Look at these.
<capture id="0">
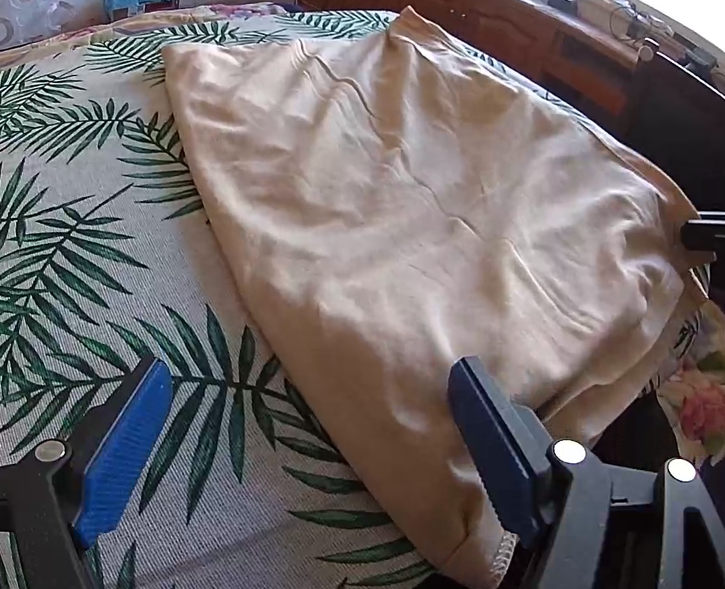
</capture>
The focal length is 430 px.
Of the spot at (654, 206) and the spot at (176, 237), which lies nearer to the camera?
the spot at (176, 237)
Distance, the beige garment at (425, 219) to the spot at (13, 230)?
199 mm
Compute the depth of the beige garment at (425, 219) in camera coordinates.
189 mm
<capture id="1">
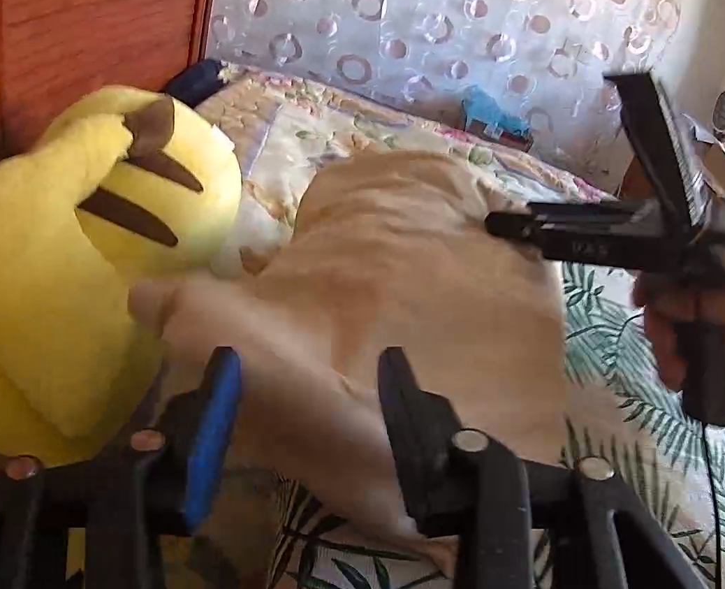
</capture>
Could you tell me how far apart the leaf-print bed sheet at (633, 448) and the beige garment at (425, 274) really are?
164 mm
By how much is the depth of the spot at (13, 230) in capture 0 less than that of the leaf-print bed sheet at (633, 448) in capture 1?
47 mm
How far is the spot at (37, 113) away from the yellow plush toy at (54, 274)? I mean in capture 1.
396 mm
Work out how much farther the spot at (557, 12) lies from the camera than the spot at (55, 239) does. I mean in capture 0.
978 mm
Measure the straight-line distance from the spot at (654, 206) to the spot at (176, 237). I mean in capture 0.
259 mm
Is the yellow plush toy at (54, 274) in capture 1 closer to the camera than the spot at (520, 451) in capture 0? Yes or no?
no
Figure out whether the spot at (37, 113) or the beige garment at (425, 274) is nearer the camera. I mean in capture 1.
the beige garment at (425, 274)
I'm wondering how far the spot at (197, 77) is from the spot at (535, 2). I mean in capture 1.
1526 mm
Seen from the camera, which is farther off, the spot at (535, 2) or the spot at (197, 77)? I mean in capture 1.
the spot at (535, 2)
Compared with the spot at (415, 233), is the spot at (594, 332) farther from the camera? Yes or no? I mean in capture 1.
yes
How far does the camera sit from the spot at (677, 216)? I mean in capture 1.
218 mm
